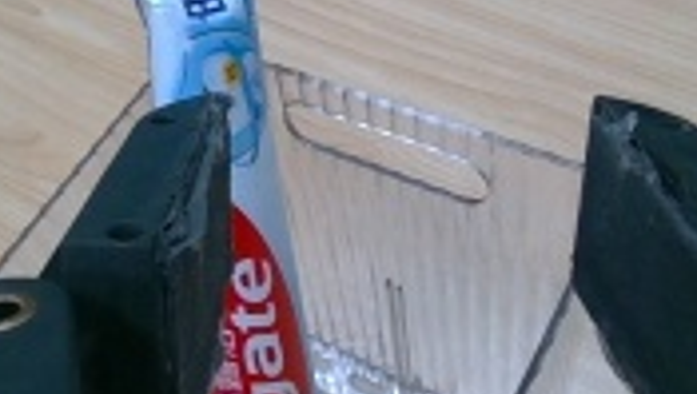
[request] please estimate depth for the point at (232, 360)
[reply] ~18.6 centimetres
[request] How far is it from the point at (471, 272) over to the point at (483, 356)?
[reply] ~3.5 centimetres
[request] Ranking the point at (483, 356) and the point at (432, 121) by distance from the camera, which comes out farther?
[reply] the point at (483, 356)
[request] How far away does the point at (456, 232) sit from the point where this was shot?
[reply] ~20.3 centimetres
